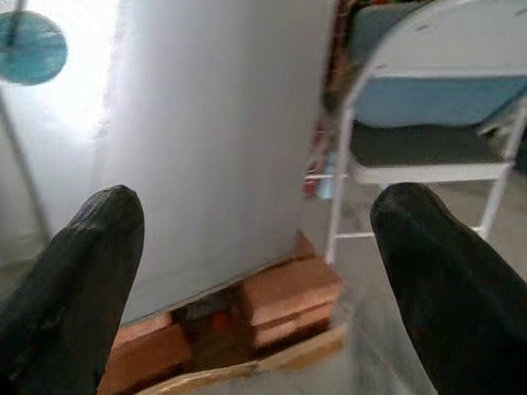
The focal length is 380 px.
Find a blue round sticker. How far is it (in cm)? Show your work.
Position in the image: (28, 62)
Edges: (25, 12), (25, 84)
Size in pixels = 84 − 12 = 72 px
True size ≈ 6.7 cm
Distance = focal length × true size / size in pixels = 380 × 6.7 / 72 = 35.4 cm
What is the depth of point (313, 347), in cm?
80.2
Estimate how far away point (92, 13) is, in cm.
37.2
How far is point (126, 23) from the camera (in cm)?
39.2
